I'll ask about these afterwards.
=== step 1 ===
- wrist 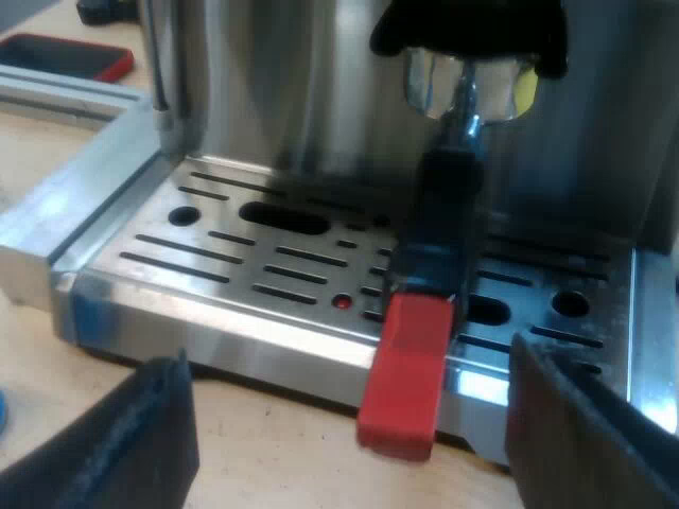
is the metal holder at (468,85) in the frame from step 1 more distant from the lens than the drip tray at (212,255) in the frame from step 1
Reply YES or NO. NO.
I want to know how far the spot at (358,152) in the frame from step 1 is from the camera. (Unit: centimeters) 38.4 cm.
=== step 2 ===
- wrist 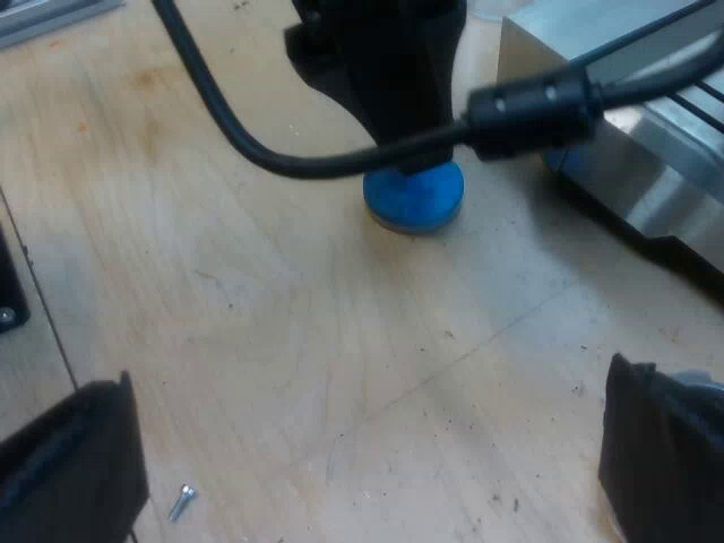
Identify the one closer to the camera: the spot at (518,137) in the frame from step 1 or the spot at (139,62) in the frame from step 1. The spot at (518,137) in the frame from step 1.
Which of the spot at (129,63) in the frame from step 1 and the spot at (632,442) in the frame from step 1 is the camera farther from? The spot at (129,63) in the frame from step 1.
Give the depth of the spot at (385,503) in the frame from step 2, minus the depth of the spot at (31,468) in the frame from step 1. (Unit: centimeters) 17.9 cm.
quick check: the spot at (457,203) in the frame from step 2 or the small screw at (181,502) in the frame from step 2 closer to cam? The small screw at (181,502) in the frame from step 2.
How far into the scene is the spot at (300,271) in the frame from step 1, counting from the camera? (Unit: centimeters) 34.5 cm.
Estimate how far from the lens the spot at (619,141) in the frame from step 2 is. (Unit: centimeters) 29.9 cm.
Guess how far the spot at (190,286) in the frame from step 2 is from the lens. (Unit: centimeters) 32.6 cm.
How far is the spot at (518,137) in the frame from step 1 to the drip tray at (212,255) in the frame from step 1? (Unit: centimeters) 17.7 cm.
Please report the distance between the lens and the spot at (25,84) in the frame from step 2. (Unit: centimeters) 43.6 cm.
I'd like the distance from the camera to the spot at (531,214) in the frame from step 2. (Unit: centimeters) 33.9 cm.
